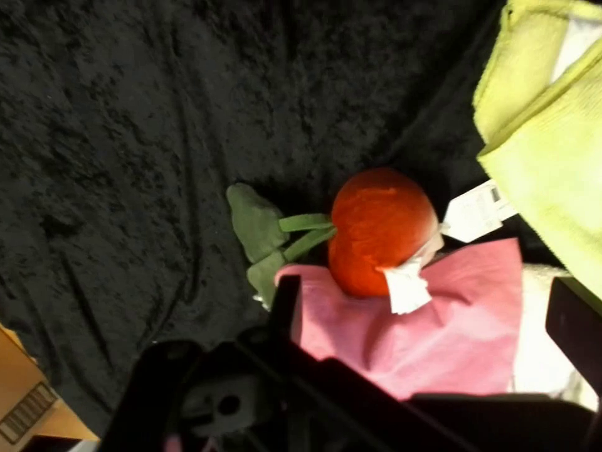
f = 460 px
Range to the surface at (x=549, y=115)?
226 mm.
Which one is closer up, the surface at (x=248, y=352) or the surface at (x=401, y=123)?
The surface at (x=248, y=352).
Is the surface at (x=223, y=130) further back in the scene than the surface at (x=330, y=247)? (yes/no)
Yes.
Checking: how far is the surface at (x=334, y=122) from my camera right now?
313 mm.
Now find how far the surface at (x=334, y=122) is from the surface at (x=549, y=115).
137 mm.
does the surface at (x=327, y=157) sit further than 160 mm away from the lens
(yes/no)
Yes.
